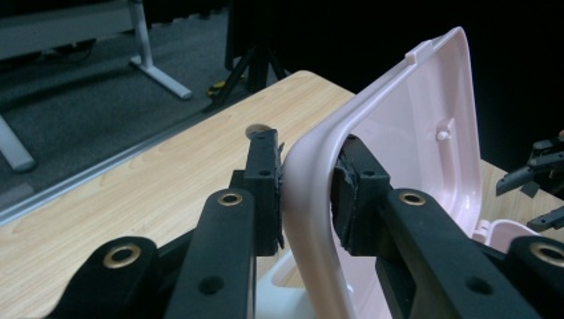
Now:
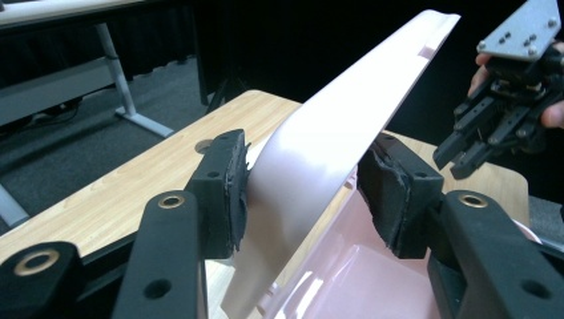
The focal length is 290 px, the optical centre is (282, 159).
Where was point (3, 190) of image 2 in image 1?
[6, 127]
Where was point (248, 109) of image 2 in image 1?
[302, 93]
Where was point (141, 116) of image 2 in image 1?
[158, 70]
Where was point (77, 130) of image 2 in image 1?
[88, 75]
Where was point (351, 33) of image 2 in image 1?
[410, 20]
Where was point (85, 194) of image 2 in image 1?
[124, 173]
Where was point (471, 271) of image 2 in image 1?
on the gripper
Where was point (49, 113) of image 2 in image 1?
[60, 51]
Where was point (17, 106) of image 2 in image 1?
[28, 39]
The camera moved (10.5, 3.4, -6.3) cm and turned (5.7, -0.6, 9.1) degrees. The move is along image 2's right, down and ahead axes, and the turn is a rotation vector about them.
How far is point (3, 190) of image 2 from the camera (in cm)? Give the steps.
Same point in image 1: (6, 127)
Lens distortion: small
Corrected for the turn = (6, 127) rotated by (-5.7, 0.6, -9.1) degrees = (12, 199)
Parallax in x = 12 - 3 = 9 px, too small to triangulate
Depth ~ 129.6 cm
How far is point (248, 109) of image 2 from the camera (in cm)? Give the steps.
Same point in image 1: (302, 93)
Lens distortion: small
Corrected for the turn = (302, 93) rotated by (-5.7, 0.6, -9.1) degrees = (296, 120)
Parallax in x = 296 - 248 = 48 px
Pixels from centre = 296 - 282 = 14 px
Depth = (focal length * move right - pixels from centre * move ahead) / parallax = (290 * 10.5 - 14 * (-6.3)) / 48 = (3045 - (-88.2)) / 48 = 3133.2 / 48 = 65.3 cm
